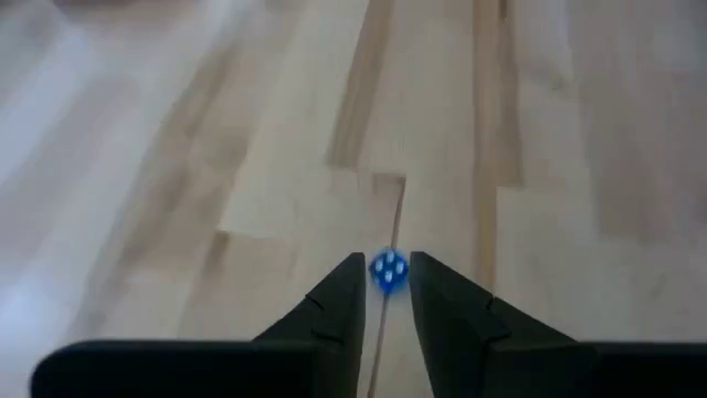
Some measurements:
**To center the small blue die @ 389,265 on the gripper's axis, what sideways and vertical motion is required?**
Right 0.4 centimetres, down 2.3 centimetres

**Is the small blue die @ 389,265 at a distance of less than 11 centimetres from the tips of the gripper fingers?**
Yes

